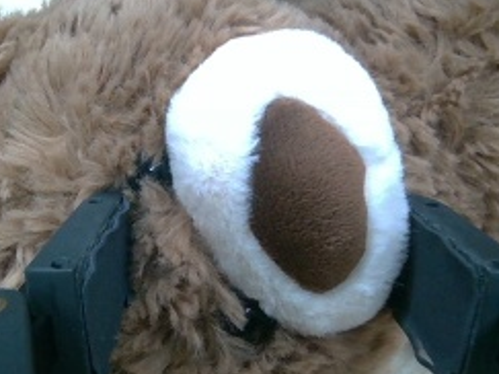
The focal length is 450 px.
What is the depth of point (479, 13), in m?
0.12
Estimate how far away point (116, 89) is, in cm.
9.2
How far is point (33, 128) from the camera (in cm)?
9.2
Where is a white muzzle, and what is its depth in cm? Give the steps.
Pixel: (280, 161)
Opposite edges: (199, 231), (392, 134)
Span in the image = √((392 - 199)² + (231 - 134)²) = 216 px
Actual span ≈ 4.2 cm
Distance = focal length × actual span / span in the image = 450 × 4.2 / 216 = 8.8 cm
